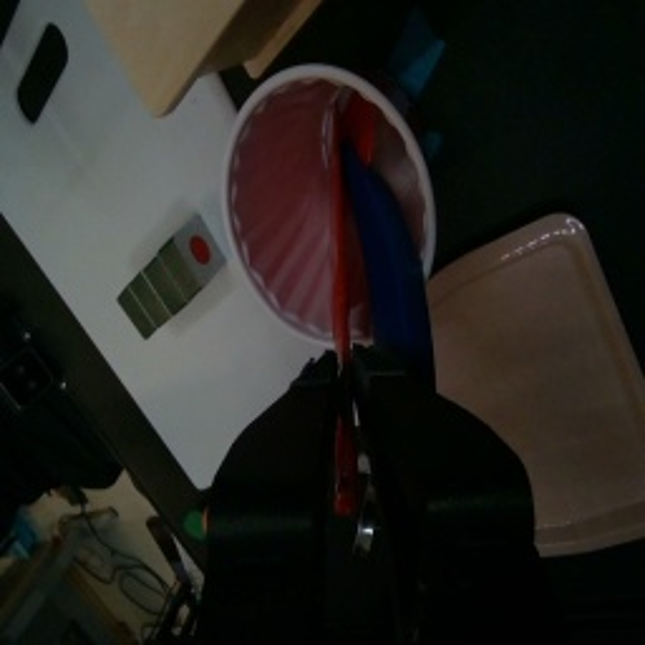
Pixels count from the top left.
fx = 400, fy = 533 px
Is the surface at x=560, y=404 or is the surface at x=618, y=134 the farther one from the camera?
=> As for the surface at x=560, y=404 and the surface at x=618, y=134, the farther away is the surface at x=560, y=404.
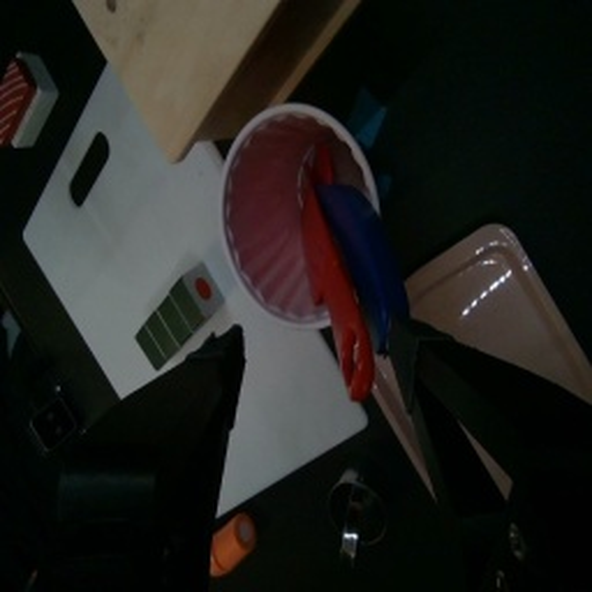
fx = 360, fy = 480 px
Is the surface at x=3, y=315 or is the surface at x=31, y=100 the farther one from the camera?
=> As for the surface at x=3, y=315 and the surface at x=31, y=100, the farther away is the surface at x=3, y=315.
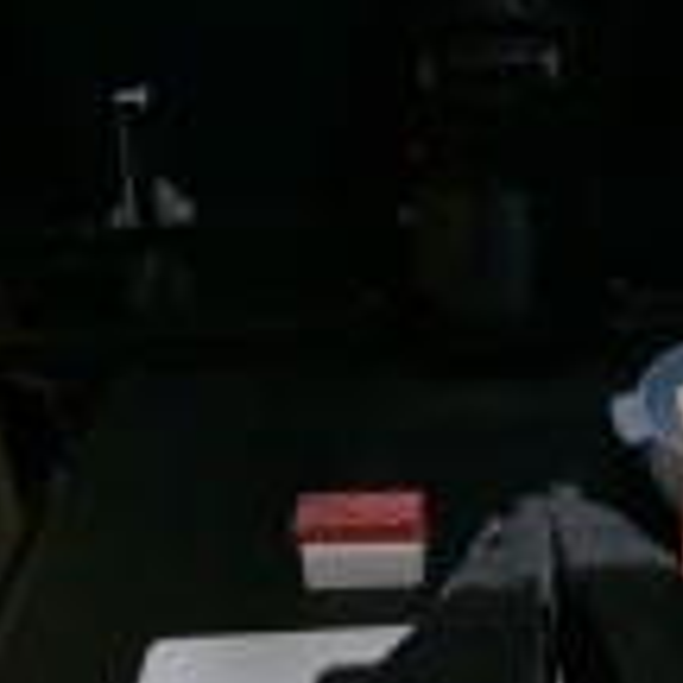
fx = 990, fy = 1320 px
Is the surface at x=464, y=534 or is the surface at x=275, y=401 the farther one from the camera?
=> As for the surface at x=464, y=534 and the surface at x=275, y=401, the farther away is the surface at x=275, y=401.
